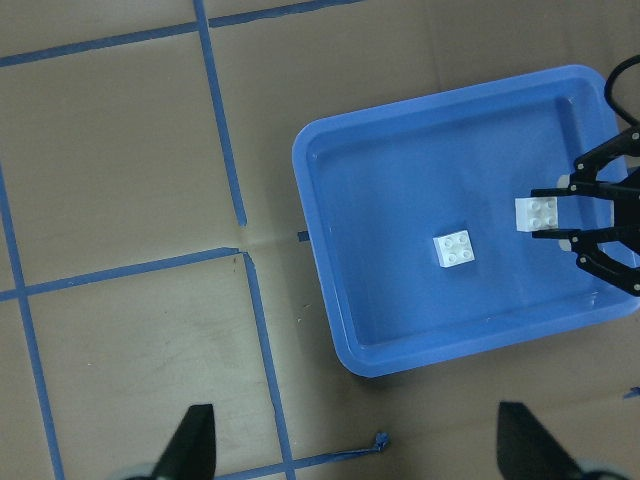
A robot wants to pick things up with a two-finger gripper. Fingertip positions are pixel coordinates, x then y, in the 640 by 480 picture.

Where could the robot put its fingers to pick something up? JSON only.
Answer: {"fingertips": [[426, 255], [475, 242]]}

